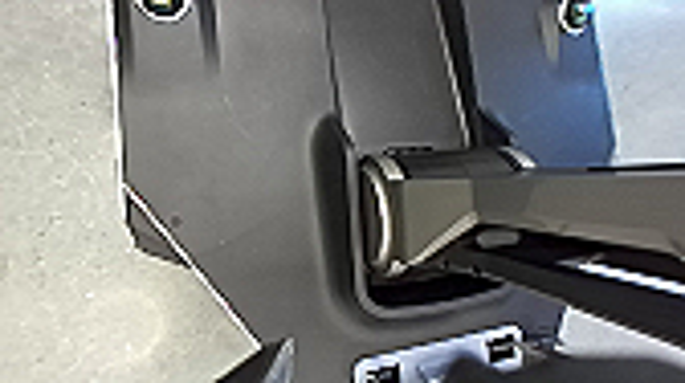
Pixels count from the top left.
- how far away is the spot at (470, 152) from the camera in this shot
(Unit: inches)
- 15.0 inches.
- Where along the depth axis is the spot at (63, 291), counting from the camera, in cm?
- 62.4 centimetres.
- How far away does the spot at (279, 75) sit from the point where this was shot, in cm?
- 40.9 centimetres.
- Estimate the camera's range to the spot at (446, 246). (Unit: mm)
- 300 millimetres.
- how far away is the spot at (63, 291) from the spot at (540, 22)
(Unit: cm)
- 86.3 centimetres.
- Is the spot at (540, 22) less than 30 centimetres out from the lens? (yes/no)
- No.
